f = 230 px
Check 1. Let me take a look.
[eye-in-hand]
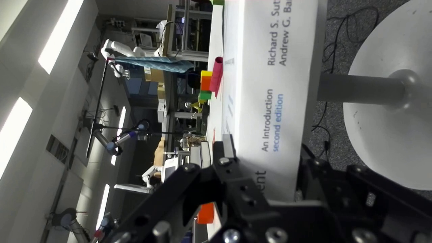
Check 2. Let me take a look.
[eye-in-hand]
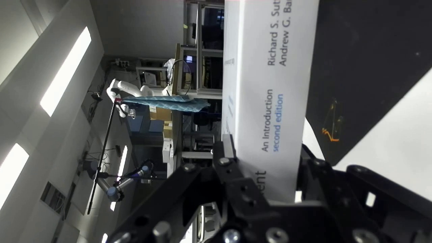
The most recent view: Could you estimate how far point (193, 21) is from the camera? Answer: Approx. 4.28m.
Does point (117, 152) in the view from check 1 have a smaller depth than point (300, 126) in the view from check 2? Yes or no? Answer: No.
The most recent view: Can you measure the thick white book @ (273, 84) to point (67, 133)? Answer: Approx. 3.17m.
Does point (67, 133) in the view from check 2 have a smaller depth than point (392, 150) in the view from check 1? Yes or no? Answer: No.
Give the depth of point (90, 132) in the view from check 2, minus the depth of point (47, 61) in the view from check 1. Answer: 1.31m.
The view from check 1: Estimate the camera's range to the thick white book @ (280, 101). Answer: Approx. 0.12m.
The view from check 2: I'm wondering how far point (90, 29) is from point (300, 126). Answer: Approx. 3.90m.
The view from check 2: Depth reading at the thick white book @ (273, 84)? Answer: Approx. 0.12m.
